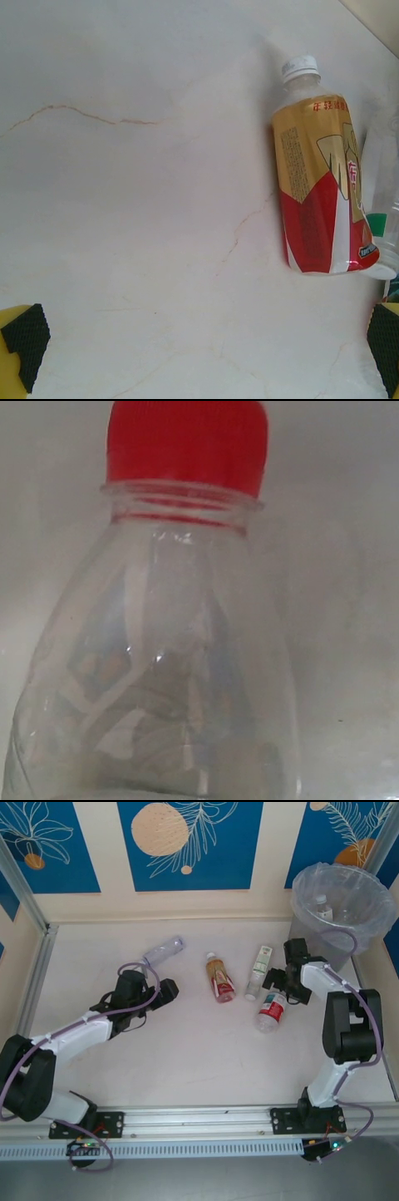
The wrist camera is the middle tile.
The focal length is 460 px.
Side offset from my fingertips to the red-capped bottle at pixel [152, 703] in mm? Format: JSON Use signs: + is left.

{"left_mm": 7}

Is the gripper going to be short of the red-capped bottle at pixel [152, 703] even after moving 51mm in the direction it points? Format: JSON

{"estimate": false}

